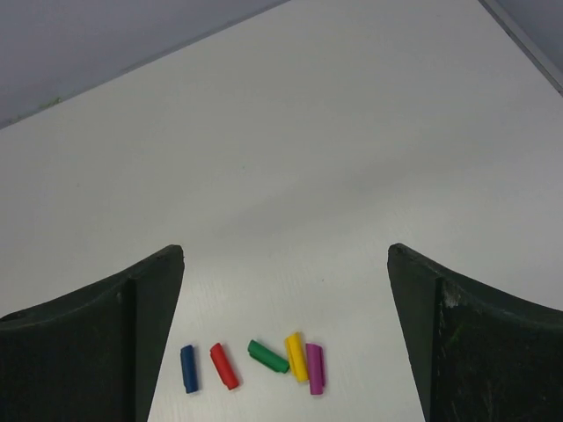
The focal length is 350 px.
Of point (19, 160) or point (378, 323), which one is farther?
point (19, 160)

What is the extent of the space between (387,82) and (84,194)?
0.409 meters

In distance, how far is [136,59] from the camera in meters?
0.546

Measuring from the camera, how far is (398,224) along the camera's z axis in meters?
0.337

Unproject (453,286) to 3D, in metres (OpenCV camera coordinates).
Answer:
(0.046, 0.019, 0.095)

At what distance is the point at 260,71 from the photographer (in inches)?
18.14

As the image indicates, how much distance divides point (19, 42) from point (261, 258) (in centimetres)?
47.1

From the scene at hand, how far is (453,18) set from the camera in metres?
0.419

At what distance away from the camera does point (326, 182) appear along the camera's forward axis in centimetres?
37.3

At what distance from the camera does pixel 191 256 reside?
1.237ft

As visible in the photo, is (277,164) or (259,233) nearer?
(259,233)

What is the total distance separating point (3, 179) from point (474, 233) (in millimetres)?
619

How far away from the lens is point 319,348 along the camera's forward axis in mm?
306

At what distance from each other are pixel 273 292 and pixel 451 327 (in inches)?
10.21

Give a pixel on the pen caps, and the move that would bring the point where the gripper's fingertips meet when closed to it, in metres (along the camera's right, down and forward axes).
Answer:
(267, 356), offset (-0.016, 0.111, 0.160)

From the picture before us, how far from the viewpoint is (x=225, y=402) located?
0.311 metres

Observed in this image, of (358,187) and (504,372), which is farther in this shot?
(358,187)

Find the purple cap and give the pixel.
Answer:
(316, 368)

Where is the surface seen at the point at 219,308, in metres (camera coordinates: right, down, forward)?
(-0.068, 0.093, 0.347)

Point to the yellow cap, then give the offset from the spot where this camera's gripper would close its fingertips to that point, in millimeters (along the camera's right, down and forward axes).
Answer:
[296, 356], offset (10, 109, 155)
